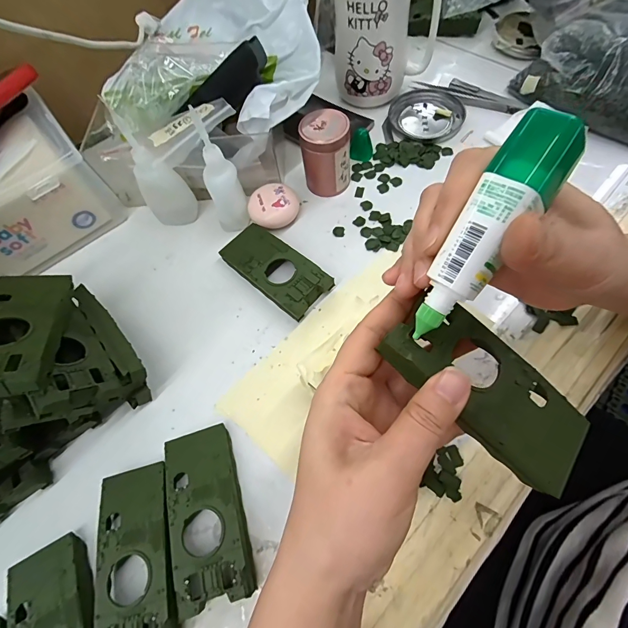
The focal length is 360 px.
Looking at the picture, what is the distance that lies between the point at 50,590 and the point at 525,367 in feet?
1.034

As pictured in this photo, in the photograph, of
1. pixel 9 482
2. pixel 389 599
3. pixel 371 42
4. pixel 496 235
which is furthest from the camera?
pixel 371 42

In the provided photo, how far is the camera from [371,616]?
0.710 feet

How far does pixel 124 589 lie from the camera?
23.7 centimetres

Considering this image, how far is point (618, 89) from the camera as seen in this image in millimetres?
330

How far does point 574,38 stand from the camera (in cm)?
34.3

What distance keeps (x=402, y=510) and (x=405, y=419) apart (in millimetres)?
35

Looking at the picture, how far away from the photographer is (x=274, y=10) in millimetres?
323

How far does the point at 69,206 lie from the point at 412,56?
1.427ft

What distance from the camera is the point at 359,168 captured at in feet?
1.227

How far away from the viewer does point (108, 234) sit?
37.5 centimetres

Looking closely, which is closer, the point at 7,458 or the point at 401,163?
the point at 7,458

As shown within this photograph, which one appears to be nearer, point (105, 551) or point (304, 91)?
point (105, 551)

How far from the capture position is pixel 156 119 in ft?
0.971

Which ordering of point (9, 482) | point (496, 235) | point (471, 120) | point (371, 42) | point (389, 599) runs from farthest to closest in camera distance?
point (471, 120), point (371, 42), point (9, 482), point (389, 599), point (496, 235)

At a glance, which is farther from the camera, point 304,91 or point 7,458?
point 304,91

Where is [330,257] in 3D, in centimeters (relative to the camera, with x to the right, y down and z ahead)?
(1.5, -5.2, 33.1)

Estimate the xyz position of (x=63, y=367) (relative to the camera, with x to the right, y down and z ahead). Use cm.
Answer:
(-15.9, 3.4, 22.8)

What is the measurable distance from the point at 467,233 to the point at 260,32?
0.316 meters

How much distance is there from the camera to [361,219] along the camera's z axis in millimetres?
345

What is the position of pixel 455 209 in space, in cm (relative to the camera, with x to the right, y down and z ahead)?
(6.1, -4.5, 15.3)

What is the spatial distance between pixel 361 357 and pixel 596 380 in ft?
0.665

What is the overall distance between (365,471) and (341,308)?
0.174 meters
